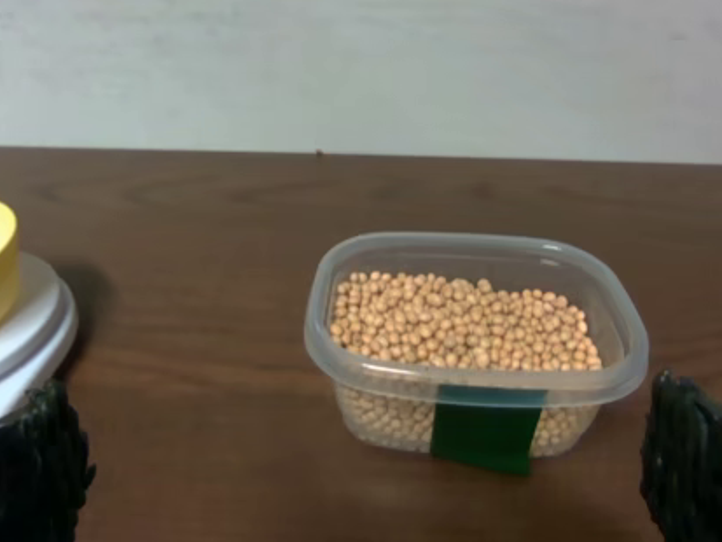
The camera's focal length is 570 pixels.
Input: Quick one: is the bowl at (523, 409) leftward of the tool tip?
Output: No.
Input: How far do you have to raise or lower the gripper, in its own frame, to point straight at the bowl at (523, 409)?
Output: Down by 101 mm.
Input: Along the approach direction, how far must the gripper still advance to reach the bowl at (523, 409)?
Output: 125 mm.
